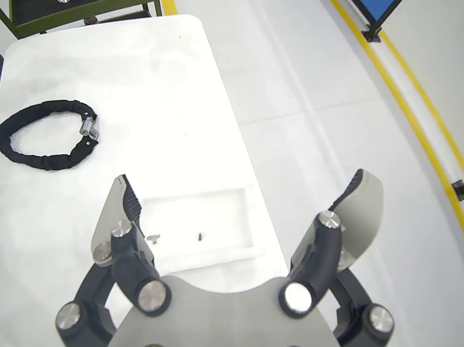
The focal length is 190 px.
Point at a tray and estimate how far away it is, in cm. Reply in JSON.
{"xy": [223, 217], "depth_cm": 42.0}
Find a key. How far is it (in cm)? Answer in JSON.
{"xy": [155, 239], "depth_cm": 39.1}
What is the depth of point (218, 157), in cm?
47.7
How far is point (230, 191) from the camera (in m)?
0.433
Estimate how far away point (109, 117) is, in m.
0.477
